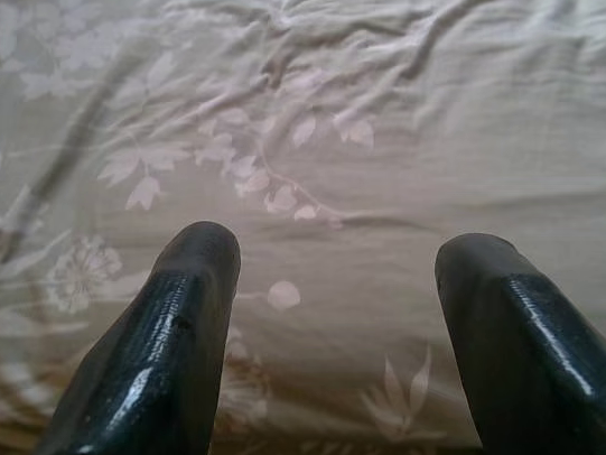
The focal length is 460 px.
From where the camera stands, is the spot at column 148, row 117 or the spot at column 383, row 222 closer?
spot at column 383, row 222

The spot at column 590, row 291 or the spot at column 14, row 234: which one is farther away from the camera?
spot at column 14, row 234

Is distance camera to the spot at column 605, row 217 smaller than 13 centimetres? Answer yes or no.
no

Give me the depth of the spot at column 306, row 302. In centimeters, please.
30.2

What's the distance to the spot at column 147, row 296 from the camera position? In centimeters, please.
6.8

